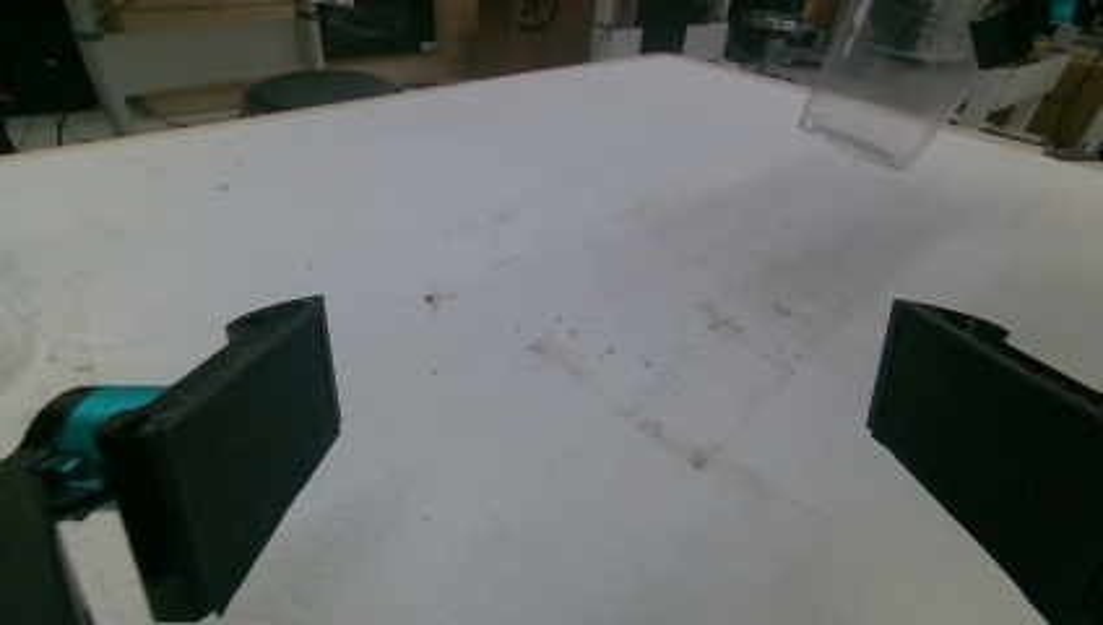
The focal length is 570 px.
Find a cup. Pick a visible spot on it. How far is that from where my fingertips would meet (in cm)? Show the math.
Where the fingertips would meet: pixel (599, 350), depth ≈ 11.4 cm
Cup: pixel (898, 76), depth ≈ 21.9 cm
Forward = object depth − fingertip depth = 21.9 − 11.4 = 10.5 cm
Right of the fingertips ≈ 12.6 cm
Down from the fingertips ≈ -10.0 cm
Straight-line distance = √(forward² + right² + down²) = √(10.5² + 12.6² + (-10.0)²) = 19.2 cm
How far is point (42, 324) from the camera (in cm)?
19.9
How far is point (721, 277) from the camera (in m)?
0.258
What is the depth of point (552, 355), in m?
0.206
